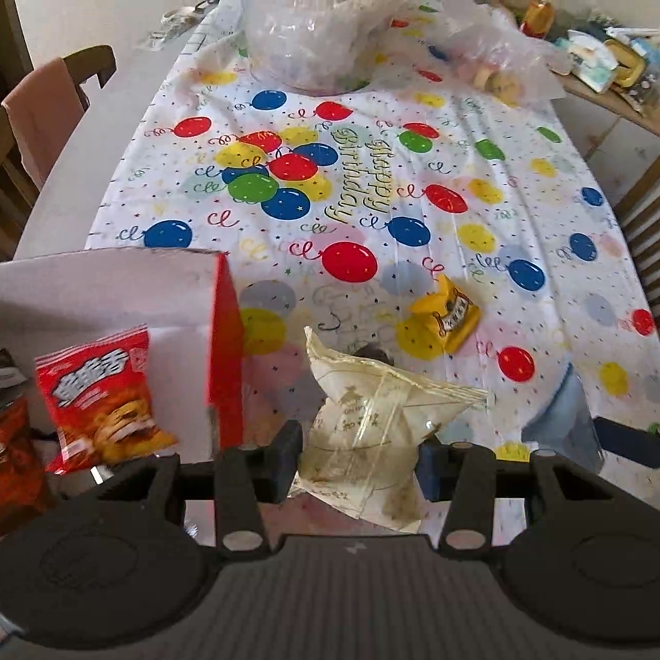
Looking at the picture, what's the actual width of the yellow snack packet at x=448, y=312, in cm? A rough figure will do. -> 5
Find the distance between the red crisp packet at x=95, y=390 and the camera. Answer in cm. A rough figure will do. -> 21
